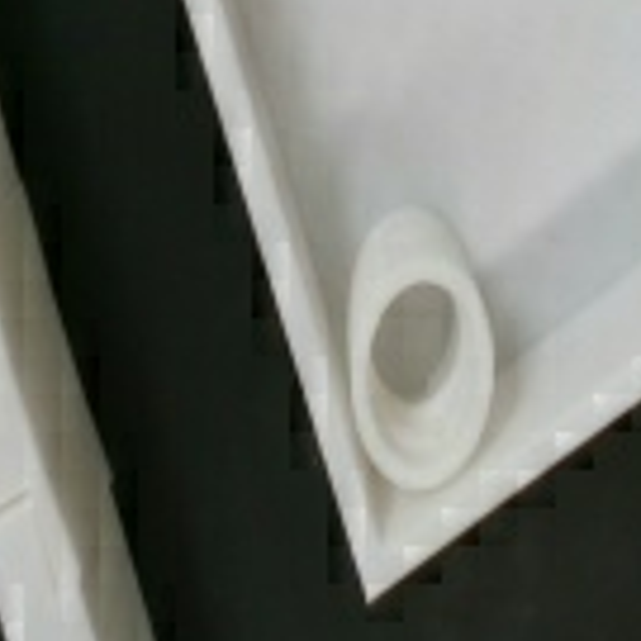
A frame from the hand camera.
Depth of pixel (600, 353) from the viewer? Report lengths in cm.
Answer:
17.7
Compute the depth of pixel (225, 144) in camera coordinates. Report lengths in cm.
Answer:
18.9
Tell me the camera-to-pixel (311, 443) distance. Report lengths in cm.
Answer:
20.4
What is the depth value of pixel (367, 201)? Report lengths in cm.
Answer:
18.8
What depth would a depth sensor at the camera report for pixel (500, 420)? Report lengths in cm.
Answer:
18.2
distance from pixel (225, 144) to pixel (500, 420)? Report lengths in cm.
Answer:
7.8
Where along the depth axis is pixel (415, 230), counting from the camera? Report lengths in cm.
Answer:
17.7
